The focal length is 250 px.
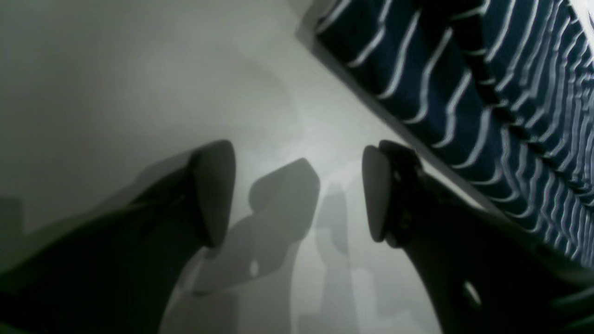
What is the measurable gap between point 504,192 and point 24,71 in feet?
0.90

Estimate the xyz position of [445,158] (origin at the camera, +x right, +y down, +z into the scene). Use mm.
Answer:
(97, -7, 169)

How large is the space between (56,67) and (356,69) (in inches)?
5.09

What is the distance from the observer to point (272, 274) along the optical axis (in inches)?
4.60

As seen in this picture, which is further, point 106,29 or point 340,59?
point 340,59

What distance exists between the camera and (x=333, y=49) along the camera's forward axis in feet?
0.44

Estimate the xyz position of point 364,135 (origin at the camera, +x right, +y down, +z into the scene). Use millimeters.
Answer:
(36, -20, 145)

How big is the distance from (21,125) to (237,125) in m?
0.07

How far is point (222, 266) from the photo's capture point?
108 millimetres

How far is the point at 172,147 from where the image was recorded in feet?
0.34

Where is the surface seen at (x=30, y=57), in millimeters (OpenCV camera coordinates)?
(-97, -40, 88)

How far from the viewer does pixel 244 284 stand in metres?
0.11

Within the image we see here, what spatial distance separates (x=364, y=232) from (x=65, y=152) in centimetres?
13.7

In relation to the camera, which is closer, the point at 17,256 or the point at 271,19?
the point at 17,256

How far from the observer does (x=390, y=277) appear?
0.481ft

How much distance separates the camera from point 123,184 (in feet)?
0.32

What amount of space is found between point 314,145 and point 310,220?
3.9 cm

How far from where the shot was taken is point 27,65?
88 millimetres

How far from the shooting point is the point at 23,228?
0.08m

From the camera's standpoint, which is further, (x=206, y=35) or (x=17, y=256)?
(x=206, y=35)

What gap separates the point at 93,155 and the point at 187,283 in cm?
6.1
